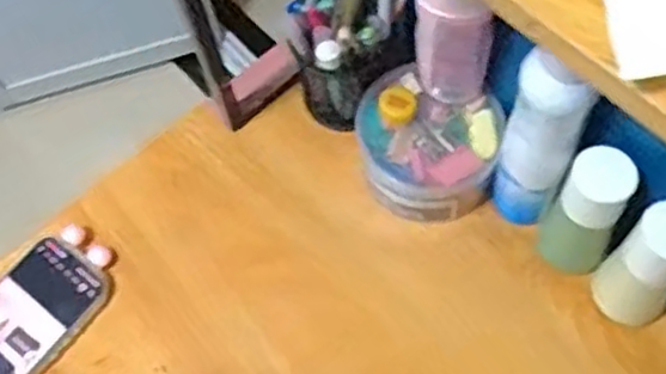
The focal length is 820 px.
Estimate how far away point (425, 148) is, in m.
0.653
